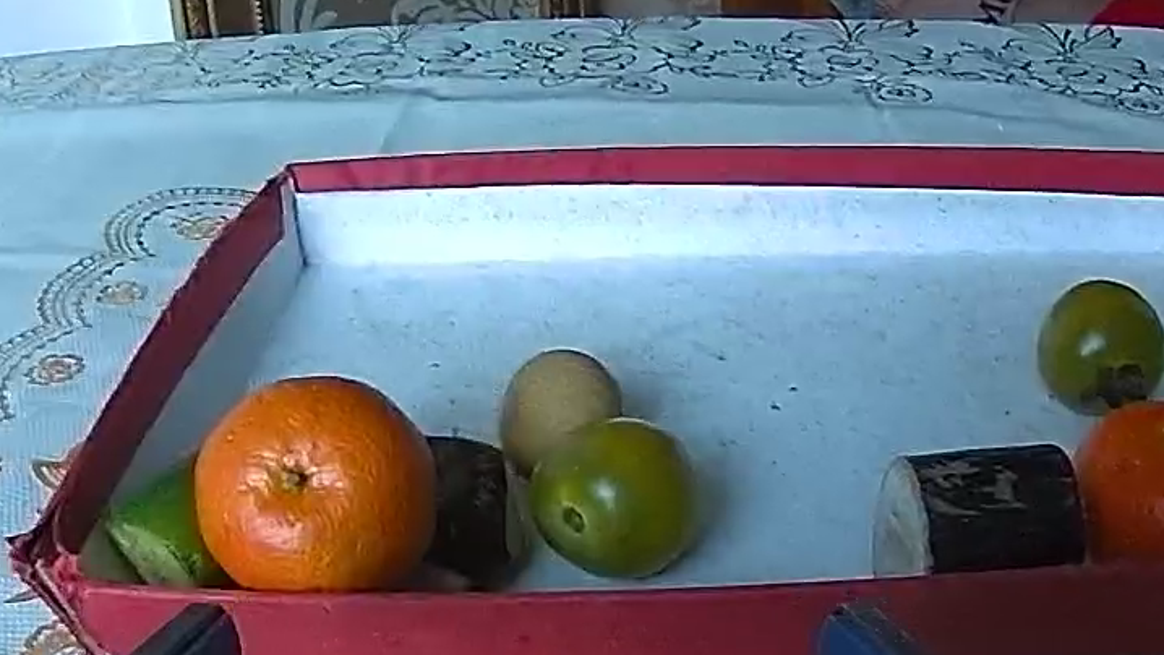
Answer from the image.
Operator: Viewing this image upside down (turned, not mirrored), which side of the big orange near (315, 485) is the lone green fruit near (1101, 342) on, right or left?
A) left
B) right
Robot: A
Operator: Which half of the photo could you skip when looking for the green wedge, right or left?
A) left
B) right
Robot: B
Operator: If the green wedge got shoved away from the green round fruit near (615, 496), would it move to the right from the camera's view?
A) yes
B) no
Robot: B
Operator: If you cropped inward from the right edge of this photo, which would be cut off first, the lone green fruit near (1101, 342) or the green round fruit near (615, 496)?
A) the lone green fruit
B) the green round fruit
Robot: A
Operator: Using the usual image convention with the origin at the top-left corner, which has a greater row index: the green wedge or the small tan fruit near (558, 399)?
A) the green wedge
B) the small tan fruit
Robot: A
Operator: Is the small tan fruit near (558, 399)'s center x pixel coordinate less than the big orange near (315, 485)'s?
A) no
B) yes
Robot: A
